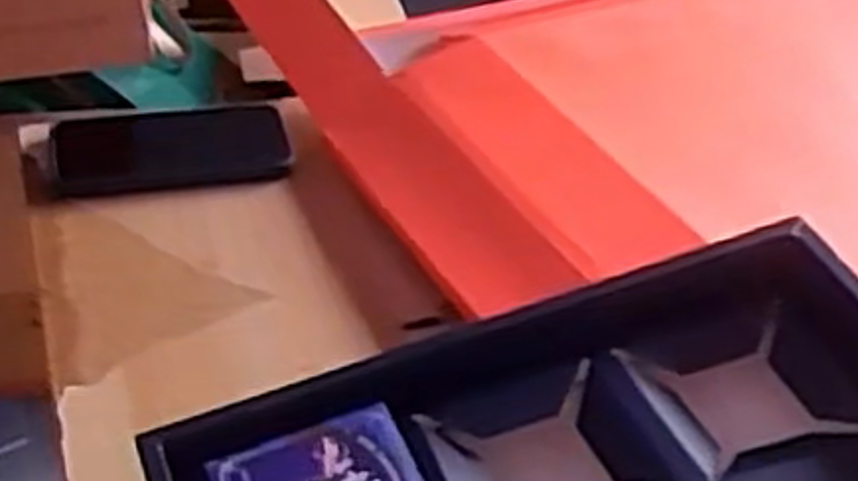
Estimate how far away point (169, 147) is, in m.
0.85
